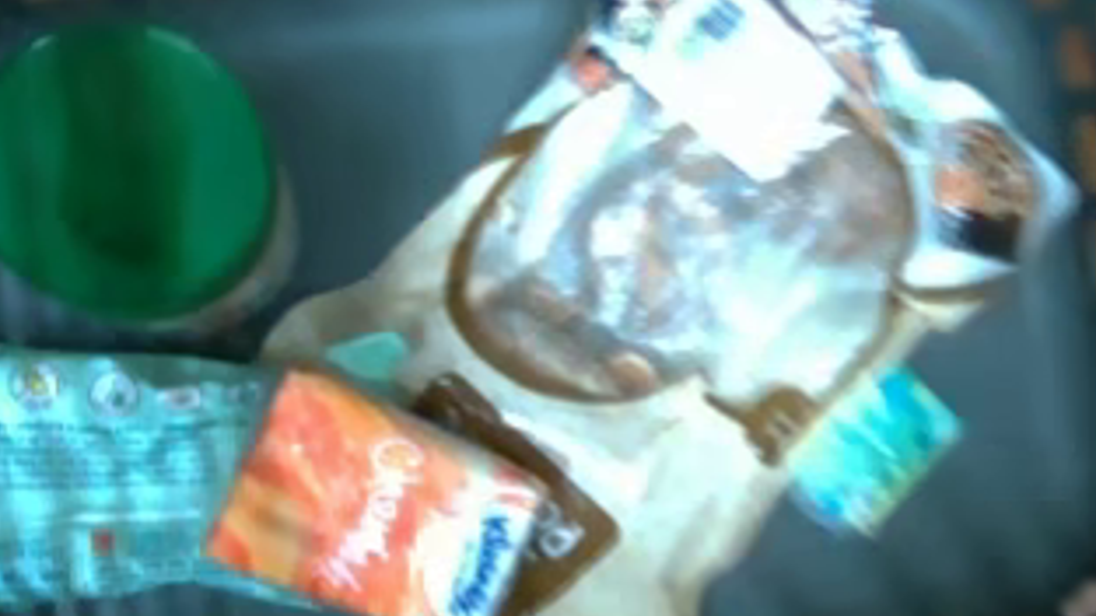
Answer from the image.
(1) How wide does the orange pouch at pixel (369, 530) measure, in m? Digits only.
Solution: 0.049
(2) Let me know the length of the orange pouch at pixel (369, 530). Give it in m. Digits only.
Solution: 0.071
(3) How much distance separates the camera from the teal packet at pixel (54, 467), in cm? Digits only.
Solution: 29.7
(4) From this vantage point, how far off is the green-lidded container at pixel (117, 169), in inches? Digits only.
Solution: 10.0
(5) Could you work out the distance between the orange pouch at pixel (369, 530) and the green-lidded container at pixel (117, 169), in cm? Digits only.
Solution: 10.0
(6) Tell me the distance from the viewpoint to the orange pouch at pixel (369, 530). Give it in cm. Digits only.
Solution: 27.8
